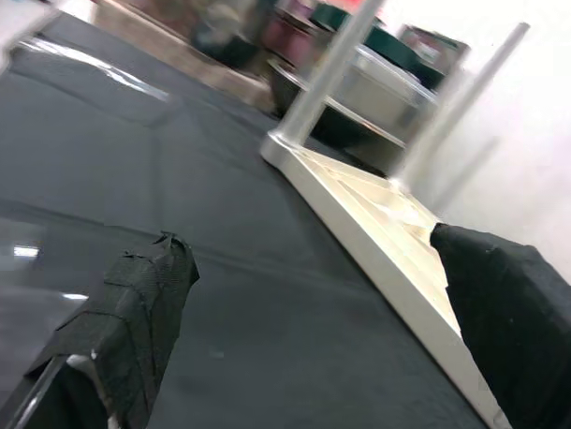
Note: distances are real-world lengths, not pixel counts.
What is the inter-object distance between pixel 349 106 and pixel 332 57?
0.38 meters

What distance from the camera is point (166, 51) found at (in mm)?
1008

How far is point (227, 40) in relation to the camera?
3.517 feet

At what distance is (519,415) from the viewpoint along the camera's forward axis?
72mm

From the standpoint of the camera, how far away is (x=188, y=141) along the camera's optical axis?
18.17 inches

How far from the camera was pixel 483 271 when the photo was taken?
83 mm

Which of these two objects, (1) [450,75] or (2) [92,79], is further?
(1) [450,75]

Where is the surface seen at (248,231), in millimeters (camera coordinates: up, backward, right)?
(-17, -360, -35)

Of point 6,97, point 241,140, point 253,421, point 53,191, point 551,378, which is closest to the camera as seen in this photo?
point 551,378

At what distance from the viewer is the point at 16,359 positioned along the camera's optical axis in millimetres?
158

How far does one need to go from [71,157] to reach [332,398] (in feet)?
0.85

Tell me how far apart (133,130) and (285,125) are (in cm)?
23.8

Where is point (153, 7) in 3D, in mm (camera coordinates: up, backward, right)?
(530, -970, -340)

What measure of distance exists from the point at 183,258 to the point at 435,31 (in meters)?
1.13

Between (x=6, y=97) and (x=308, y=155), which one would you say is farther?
(x=308, y=155)

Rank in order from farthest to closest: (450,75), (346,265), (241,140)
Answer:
(450,75) → (241,140) → (346,265)

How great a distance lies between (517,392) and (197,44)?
44.43 inches

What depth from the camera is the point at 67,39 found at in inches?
20.71

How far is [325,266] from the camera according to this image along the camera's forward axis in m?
0.39

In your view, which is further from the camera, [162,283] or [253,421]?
[253,421]

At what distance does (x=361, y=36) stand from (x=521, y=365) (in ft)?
1.67

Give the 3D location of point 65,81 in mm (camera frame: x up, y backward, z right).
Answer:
(142, -407, -236)

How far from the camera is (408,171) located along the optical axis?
2.657 ft
